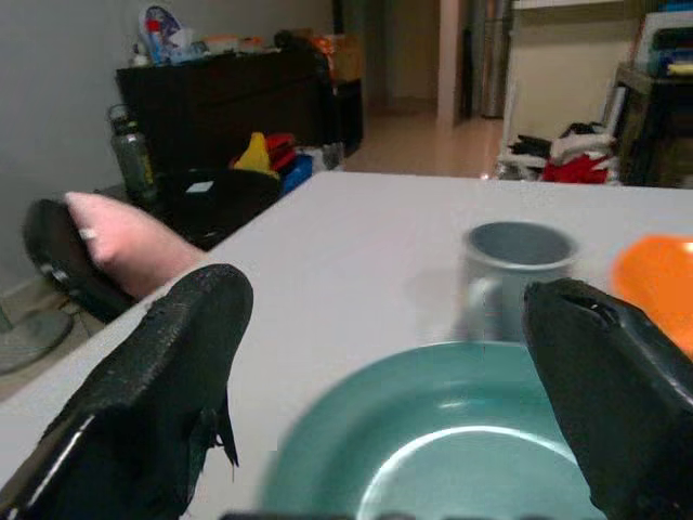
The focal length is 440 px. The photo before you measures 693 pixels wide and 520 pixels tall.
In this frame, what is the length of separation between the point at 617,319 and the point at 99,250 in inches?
28.80

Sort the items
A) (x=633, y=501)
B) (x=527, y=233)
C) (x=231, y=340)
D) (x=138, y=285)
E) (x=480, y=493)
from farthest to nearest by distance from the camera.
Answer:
(x=138, y=285)
(x=527, y=233)
(x=480, y=493)
(x=231, y=340)
(x=633, y=501)

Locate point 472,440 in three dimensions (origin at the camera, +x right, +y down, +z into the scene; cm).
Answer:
(6.8, 10.1, 24.5)

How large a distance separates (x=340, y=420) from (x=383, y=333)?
12.0 centimetres

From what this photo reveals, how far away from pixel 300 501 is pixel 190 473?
15.5cm

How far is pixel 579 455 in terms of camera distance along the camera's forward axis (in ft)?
0.254

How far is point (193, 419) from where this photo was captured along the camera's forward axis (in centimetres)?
7.0

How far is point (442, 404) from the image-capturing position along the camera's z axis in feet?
0.861

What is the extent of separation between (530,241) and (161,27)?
177.5cm

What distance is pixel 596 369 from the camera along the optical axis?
0.073 metres

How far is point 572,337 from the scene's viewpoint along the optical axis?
0.258ft

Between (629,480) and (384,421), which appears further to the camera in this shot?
(384,421)

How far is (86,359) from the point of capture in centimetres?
35.2

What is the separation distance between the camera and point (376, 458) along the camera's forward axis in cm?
23.7

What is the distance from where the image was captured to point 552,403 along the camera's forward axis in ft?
0.290

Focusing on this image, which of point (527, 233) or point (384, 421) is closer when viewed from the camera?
point (384, 421)

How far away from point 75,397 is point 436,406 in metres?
0.230

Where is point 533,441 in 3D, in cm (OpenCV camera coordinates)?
(10.1, 10.0, 24.0)

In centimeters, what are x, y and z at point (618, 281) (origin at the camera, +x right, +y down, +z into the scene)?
(18.7, 1.5, 30.4)

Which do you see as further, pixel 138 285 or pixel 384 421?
pixel 138 285

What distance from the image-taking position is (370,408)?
9.95 inches

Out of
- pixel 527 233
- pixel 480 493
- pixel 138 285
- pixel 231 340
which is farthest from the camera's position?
pixel 138 285

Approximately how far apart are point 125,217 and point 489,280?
2.153 feet
